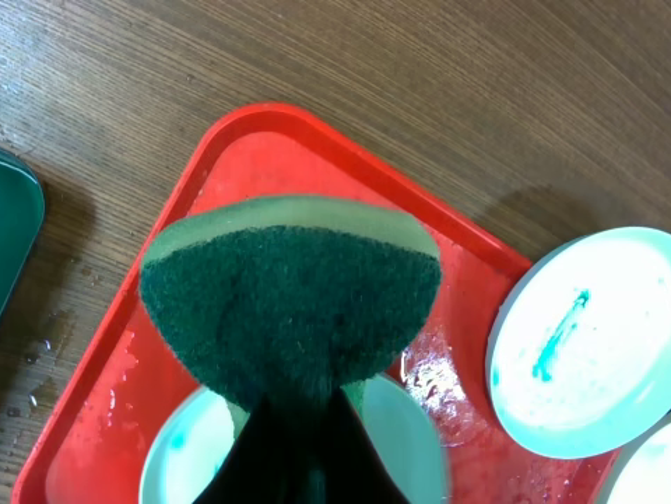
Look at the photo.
### Which of pixel (27, 177) and pixel (312, 105) is at the greater distance from the camera? Answer in a sentence.
Pixel (312, 105) is further.

### Which is nearer to the camera, would you say: the red tray seen at (118, 370) or pixel (484, 434)? Answer in a sentence.
The red tray seen at (118, 370) is closer.

### Now find how far pixel (373, 49) is from the red tray seen at (118, 370). Tell me briefly.
Close to 10.0 in.

### From the camera, how far is pixel (351, 44)? Tell me briefly.
Roughly 11.3 in from the viewpoint.

### Range to pixel (459, 368)? Answer in a sentence.
Its depth is about 13.5 in.

### camera to pixel (122, 252) distance pls
Tell me briefly.
Depth: 10.0 in.

### Camera-to-pixel (373, 49) range? Tell me briefly.
11.5 in or so.

### How far apart, point to point, are pixel (459, 368) and pixel (312, 105)? Answer in a sentence.
My estimate is 8.5 in.

